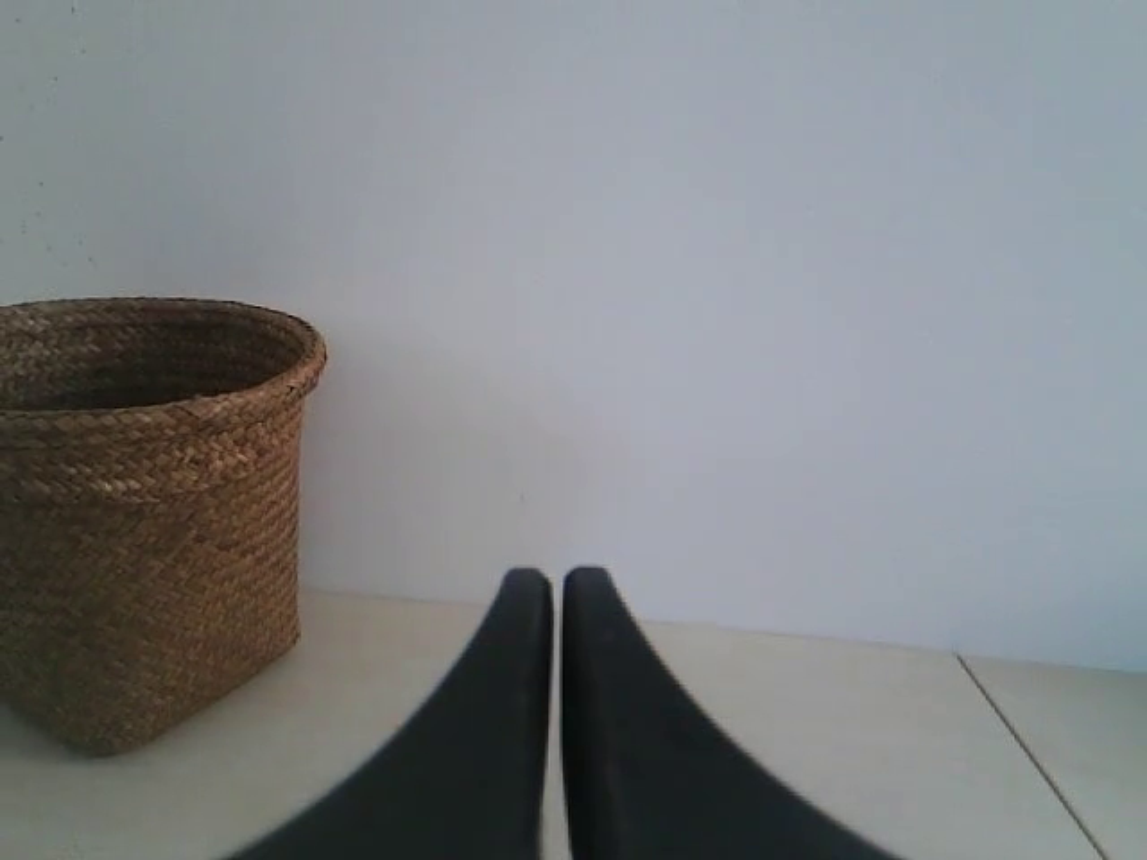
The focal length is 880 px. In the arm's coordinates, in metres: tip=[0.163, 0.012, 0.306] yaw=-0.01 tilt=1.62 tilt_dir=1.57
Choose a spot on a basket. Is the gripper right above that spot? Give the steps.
Basket: at (144, 511)
Spot straight below the gripper: below the image
Error right in the image ≈ -0.218 m
Error up in the image ≈ 0.345 m
Image right, in the arm's axes = (cos(yaw), sin(yaw)) = (cos(-0.01), sin(-0.01)) = (1.000, -0.010)
Image up, in the arm's axes = (-sin(yaw), cos(yaw)) = (0.010, 1.000)
Move = error right · image right + error up · image up = -0.218 · (1.000, -0.010) + 0.345 · (0.010, 1.000) = (-0.215, 0.347) m
Target = tip + move = (0.163, 0.012) + (-0.215, 0.347) = (-0.052, 0.359) m
Length of the move = √((-0.215)² + 0.347²) = 0.408 m
Lined up (within 0.02 m)? 0.408 ≥ 0.02, so no
